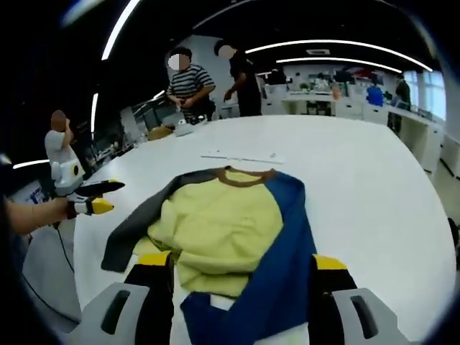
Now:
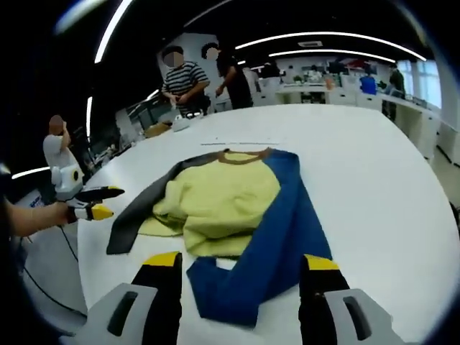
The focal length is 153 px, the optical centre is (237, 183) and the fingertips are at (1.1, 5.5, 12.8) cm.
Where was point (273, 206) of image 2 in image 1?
[273, 243]
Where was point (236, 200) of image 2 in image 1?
[233, 235]
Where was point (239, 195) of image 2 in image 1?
[237, 228]
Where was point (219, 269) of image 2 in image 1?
[215, 309]
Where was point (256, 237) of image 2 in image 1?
[255, 276]
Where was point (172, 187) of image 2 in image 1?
[168, 208]
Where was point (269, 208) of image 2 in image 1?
[269, 249]
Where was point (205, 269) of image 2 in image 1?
[199, 307]
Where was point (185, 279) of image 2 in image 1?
[179, 311]
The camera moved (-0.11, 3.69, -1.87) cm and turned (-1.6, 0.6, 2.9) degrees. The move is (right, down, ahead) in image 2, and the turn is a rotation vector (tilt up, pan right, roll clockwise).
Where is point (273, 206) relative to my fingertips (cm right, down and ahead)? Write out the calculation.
In image 1: (273, 243)
Lens distortion: too large to triangulate
Estimated depth ≈ 18.0 cm
Right of the camera ≈ 4.4 cm
Down from the camera ≈ 2.8 cm
Offset = (right, down, depth) − fingertips = (4.4, 2.8, 18.0) − (1.1, 5.5, 12.8) = (3.3, -2.7, 5.2) cm
Is that point where the fingertips would close? no
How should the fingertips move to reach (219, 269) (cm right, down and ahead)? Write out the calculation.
In image 1: (215, 309)
Lens distortion: too large to triangulate
Estimated depth ≈ 13.9 cm
Right of the camera ≈ -1.8 cm
Down from the camera ≈ 9.0 cm
Offset = (right, down, depth) − fingertips = (-1.8, 9.0, 13.9) − (1.1, 5.5, 12.8) = (-2.9, 3.5, 1.1) cm
Is that point where the fingertips would close? no
